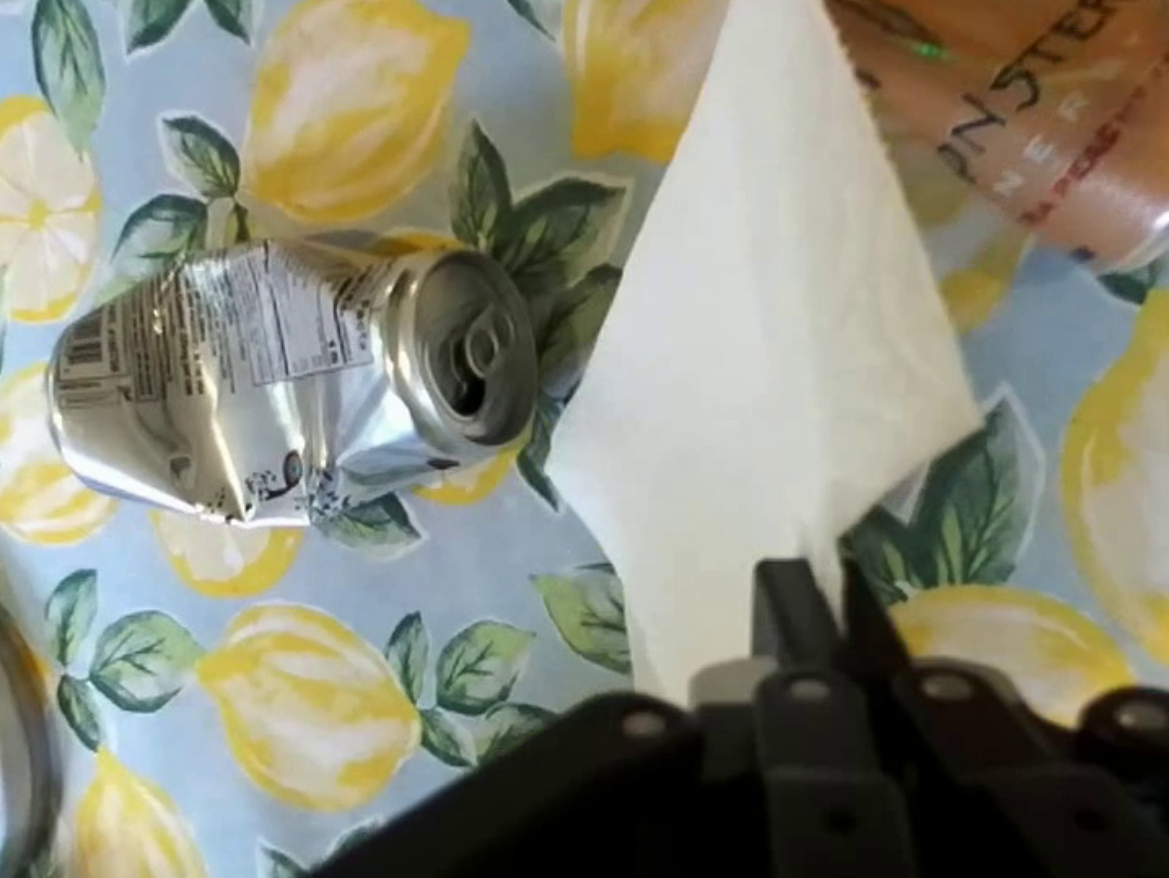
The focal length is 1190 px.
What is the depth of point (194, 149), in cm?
39.2
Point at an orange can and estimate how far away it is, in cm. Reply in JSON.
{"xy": [1054, 95], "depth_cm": 22.7}
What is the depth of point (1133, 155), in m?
0.221
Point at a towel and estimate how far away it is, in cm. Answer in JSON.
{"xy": [767, 323], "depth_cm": 17.6}
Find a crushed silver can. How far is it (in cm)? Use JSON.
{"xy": [271, 381], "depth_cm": 34.9}
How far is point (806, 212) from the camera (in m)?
0.172
